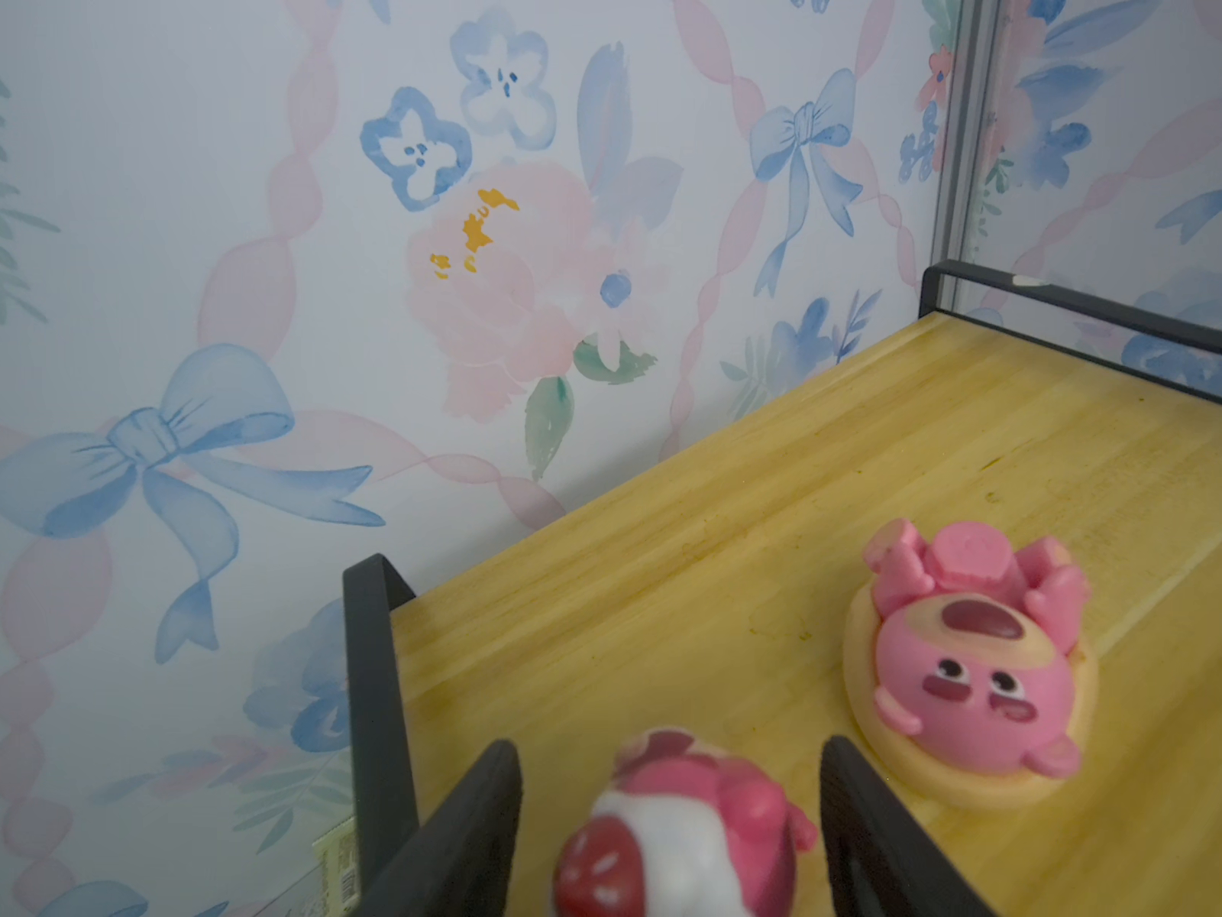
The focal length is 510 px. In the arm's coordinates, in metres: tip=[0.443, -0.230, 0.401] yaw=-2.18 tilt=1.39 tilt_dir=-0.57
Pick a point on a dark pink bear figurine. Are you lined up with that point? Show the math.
Dark pink bear figurine: pixel (686, 826)
Spot straight below the gripper: (700, 851)
Gap right in the picture ≈ 0.007 m, after correcting for the viewing angle (in raw pixels, the point is left of the landing spot)
Gap up in the picture ≈ -0.017 m, after correcting for the viewing angle (in raw pixels, the point is above the landing spot)
Picture right, in the arm's axes = (cos(yaw), sin(yaw)) = (cos(-2.18), sin(-2.18)) = (-0.572, -0.820)
Picture up, in the arm's axes = (-sin(yaw), cos(yaw)) = (0.820, -0.572)
Move = gap right * picture right + gap up * picture up = 0.007 * (-0.572, -0.820) + (-0.017) * (0.820, -0.572) = (-0.018, 0.004) m
Target = tip + move = (0.443, -0.230) + (-0.018, 0.004) = (0.425, -0.226) m
Length of the move = sqrt((-0.018)^2 + 0.004^2) = 0.018 m
Lined up (within 0.02 m)? 0.018 < 0.02, so yes
